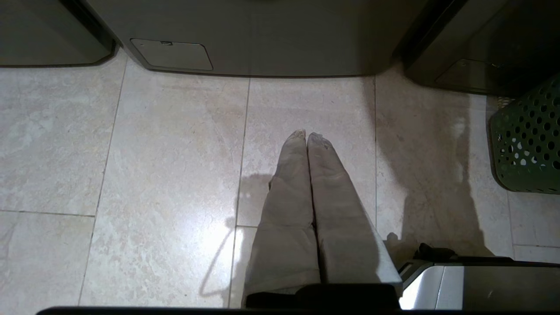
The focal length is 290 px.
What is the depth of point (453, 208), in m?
0.688
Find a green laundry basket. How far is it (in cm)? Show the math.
Location: (526, 121)
Edges: (524, 94), (524, 191)
Size in the image = 191 − 94 = 97 px
Real size ≈ 21.2 cm
Distance = focal length × real size / size in the image = 290 × 21.2 / 97 = 63.4 cm
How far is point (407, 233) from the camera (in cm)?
67.6
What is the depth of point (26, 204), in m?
0.688
